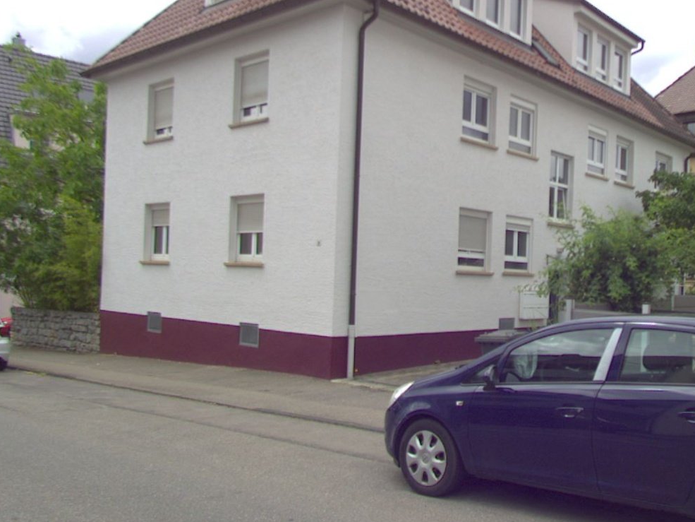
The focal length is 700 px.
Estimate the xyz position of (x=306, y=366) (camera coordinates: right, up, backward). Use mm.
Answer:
(-718, -1921, -13444)

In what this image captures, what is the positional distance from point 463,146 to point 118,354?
1037cm

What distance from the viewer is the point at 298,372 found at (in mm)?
13610

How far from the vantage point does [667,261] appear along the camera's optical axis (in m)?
9.52

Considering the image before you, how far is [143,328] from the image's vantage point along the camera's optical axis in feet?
59.7

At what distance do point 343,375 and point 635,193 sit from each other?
12.8 metres

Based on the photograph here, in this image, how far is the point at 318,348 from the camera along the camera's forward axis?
43.4ft

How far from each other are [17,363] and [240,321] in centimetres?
679

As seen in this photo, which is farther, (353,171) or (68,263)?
(68,263)

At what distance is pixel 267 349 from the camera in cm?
1437

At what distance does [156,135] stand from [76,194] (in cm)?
443

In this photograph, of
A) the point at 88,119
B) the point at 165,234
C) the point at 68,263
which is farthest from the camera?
the point at 88,119

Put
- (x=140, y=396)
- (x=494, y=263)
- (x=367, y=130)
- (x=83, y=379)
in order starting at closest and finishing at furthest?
(x=140, y=396)
(x=367, y=130)
(x=83, y=379)
(x=494, y=263)

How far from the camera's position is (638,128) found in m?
21.2

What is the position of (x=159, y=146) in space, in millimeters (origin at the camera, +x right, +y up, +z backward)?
(-4407, 2662, -17821)

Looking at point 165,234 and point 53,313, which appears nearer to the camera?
point 165,234

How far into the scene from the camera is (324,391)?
11900 mm

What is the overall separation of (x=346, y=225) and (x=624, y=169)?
1211 centimetres

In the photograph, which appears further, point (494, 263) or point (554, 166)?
point (554, 166)

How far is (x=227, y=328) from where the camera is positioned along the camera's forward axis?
1550cm

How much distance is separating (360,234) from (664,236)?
572 cm

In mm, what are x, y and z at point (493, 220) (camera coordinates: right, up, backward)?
(3438, 922, -16226)

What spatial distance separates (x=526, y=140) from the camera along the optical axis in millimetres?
17342
